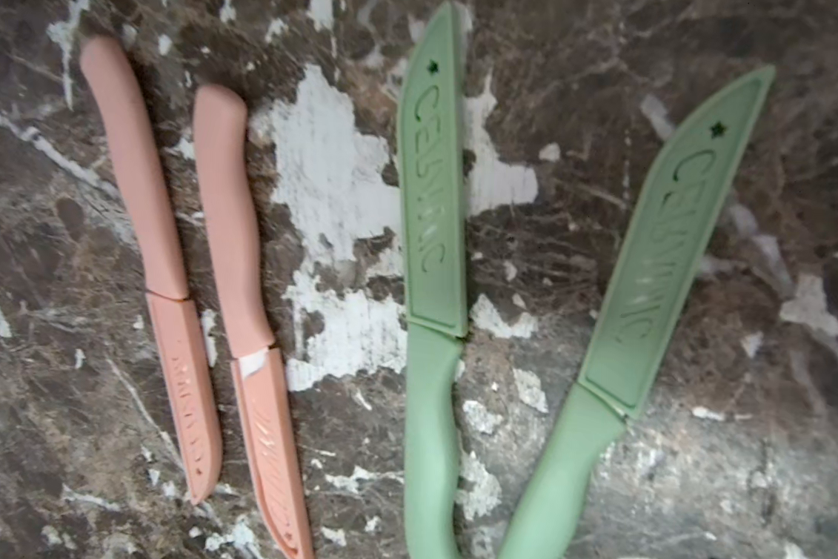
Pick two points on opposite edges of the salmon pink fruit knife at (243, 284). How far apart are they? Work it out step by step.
Actual size ≈ 16.4 cm
Opposite edges: (213, 85), (284, 552)
Size in pixels = √((284 - 213)² + (552 - 85)²) = 472 px
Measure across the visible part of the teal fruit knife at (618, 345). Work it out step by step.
Actual size ≈ 1.9 cm
Opposite edges: (593, 335), (660, 362)
Size in pixels = √((660 - 593)² + (362 - 335)²) = 72 px
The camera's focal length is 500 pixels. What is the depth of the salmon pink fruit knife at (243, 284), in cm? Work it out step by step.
Distance from the camera = focal length · actual size / size in pixels = 500 · 16.4 / 472 = 17.4 cm
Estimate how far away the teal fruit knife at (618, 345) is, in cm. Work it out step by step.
Distance from the camera = focal length · actual size / size in pixels = 500 · 1.9 / 72 = 13.2 cm
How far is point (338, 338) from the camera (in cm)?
17.7
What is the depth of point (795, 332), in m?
0.127
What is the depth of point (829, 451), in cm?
13.0
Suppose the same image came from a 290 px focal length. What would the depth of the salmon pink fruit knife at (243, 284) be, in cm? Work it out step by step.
Distance from the camera = focal length · actual size / size in pixels = 290 · 16.4 / 472 = 10.1 cm
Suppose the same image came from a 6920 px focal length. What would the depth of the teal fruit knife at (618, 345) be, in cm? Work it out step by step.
Distance from the camera = focal length · actual size / size in pixels = 6920 · 1.9 / 72 = 182.6 cm
